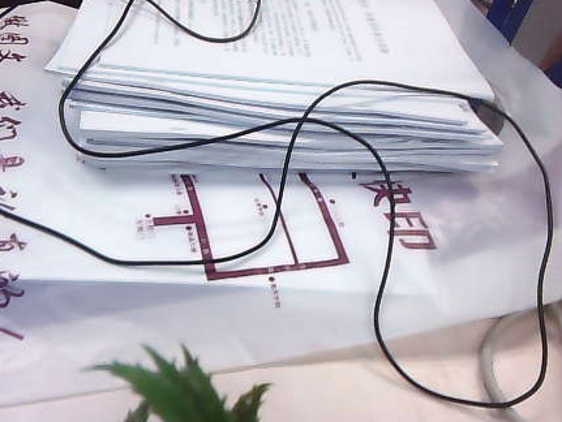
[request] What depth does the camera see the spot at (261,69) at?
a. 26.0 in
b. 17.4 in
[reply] b.
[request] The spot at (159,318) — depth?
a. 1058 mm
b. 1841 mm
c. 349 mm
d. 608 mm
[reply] c.
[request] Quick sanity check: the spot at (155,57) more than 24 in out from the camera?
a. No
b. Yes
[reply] a.
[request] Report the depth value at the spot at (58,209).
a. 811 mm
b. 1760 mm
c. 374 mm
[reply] c.
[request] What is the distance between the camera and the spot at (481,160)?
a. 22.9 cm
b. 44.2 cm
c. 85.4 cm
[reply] b.
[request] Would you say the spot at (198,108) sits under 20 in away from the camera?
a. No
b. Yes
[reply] b.
